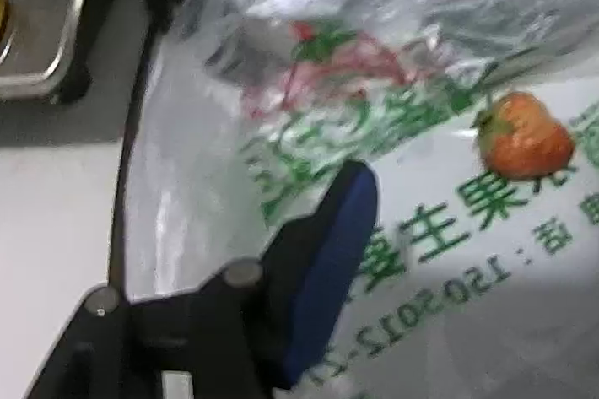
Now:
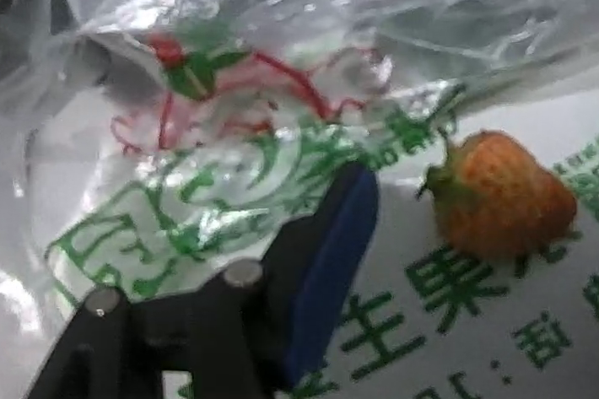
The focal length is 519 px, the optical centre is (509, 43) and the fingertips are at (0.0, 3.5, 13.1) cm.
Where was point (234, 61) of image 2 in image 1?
[347, 39]
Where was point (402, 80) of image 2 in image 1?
[456, 58]
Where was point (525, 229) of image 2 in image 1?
[539, 163]
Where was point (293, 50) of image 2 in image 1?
[386, 34]
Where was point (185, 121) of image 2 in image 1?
[303, 87]
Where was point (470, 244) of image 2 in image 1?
[502, 170]
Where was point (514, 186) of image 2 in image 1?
[532, 134]
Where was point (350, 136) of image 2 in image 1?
[420, 98]
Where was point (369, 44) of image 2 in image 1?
[434, 33]
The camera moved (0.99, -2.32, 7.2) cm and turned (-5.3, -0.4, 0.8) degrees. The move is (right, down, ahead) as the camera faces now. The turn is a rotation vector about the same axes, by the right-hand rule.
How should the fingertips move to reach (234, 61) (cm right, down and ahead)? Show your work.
Match in image 1: (347, 39)
Lens distortion: too large to triangulate
Depth ≈ 11.5 cm
Right of the camera ≈ -6.8 cm
Down from the camera ≈ 0.4 cm
From the fingertips = (right, down, depth) − fingertips = (-6.8, 0.4, 11.5) − (0.0, 3.5, 13.1) = (-6.8, -3.1, -1.6) cm
Would the fingertips close on that exact spot? no
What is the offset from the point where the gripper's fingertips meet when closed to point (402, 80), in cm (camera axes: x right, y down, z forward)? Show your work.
Match in image 1: (456, 58)
Lens distortion: small
Without the rotation = (456, 58) rotated by (5.3, 0.4, -0.8) degrees = (459, 11)
Parallax in y = 11 − 80 = -69 px
Pixels from centre = 11 − 43 = -32 px
Depth = (focal length × move down − pixels from centre × move ahead) ÷ parallax = (519 × (-2.32) − (-32) × 7.2) ÷ (-69) = (-1204.08 − (-230.4)) ÷ (-69) = -973.68 ÷ (-69) = 14.1 cm
Right of the camera = (x − centre x) × depth ÷ focal length = (402 − 509) × 14.1 ÷ 519 = -2.9 cm
Down from the camera = (y − centre y) × depth ÷ focal length = (80 − 43) × 14.1 ÷ 519 = 1.0 cm
From the fingertips = (right, down, depth) − fingertips = (-2.9, 1.0, 14.1) − (0.0, 3.5, 13.1) = (-2.9, -2.5, 1.0) cm
Would the fingertips close on that exact spot? no
